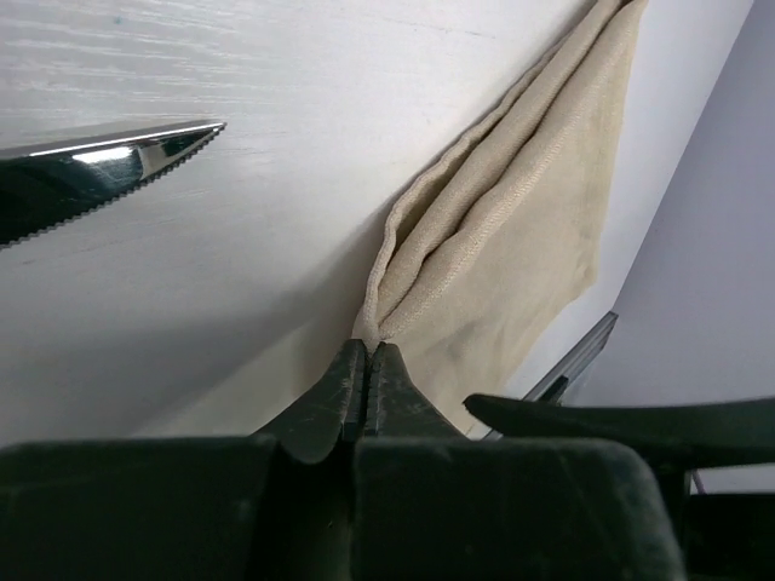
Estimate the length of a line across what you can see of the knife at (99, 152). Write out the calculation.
Actual span ≈ 1.3 cm
Edge pixels: (90, 128), (117, 198)
Apparent span = sqrt((117 - 90)^2 + (198 - 128)^2) = 75 px
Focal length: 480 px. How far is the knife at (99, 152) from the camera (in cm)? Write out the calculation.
Distance from the camera = focal length * actual span / apparent span = 480 * 1.3 / 75 = 8.3 cm
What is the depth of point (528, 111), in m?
0.19
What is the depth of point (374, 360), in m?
0.13
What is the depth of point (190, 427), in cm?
13.8
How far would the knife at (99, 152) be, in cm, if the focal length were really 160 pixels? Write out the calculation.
Distance from the camera = focal length * actual span / apparent span = 160 * 1.3 / 75 = 2.8 cm
